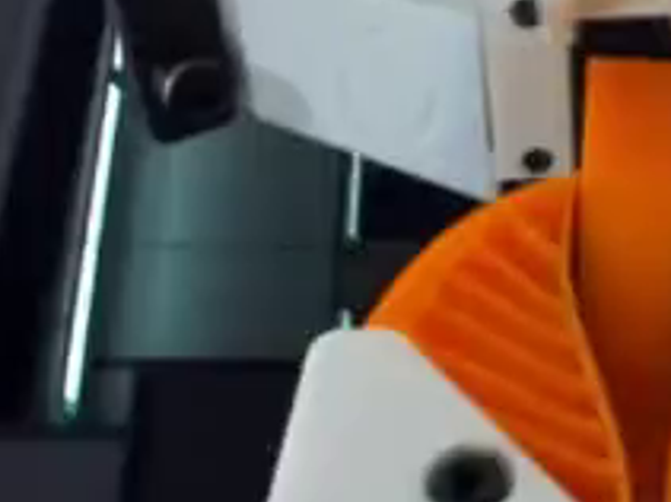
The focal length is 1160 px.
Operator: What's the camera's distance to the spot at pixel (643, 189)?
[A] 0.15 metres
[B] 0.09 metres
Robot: A
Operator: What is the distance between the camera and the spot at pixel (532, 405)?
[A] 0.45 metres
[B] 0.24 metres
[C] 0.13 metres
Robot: C
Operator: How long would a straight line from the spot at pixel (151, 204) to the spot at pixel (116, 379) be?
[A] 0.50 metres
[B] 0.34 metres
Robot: A
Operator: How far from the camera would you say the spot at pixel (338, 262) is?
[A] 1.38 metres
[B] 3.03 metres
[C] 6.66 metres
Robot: B
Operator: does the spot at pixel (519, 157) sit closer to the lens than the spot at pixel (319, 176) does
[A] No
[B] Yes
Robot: B
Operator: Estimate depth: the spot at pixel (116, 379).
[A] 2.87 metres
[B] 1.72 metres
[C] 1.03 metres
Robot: A
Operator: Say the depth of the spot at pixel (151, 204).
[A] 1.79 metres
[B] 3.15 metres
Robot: B
